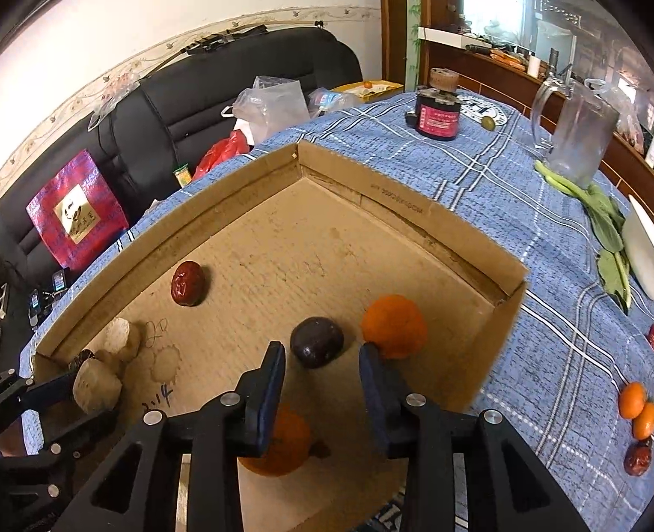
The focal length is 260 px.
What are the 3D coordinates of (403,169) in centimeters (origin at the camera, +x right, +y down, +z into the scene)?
(6.5, -8.3, 20.8)

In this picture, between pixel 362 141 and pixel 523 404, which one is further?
pixel 362 141

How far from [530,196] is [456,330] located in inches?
7.84

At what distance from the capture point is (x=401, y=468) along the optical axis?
9.8 centimetres

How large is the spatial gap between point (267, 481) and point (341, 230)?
0.168m

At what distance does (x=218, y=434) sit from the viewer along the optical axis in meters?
0.057

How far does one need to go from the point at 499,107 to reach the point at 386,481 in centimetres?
56.8

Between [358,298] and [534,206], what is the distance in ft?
0.725

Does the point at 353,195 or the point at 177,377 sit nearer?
the point at 177,377

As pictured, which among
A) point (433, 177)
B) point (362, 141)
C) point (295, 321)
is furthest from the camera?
point (362, 141)

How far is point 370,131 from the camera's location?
0.275 m

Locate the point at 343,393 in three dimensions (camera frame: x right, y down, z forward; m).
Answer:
(0.009, 0.065, 0.124)

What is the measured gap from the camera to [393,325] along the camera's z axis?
118mm

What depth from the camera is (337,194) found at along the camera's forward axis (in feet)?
0.703

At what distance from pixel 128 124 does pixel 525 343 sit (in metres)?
1.096

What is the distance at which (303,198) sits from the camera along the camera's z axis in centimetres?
21.6

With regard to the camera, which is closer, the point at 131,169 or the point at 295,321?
the point at 295,321

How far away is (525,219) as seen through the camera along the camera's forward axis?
195 mm

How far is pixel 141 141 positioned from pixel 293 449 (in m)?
1.002

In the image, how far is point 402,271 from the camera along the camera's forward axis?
167 millimetres

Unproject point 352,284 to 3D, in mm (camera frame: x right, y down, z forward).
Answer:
(16, 11, 163)

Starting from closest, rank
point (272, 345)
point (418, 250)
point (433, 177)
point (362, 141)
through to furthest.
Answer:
point (272, 345)
point (418, 250)
point (433, 177)
point (362, 141)

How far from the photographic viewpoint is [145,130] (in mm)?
664
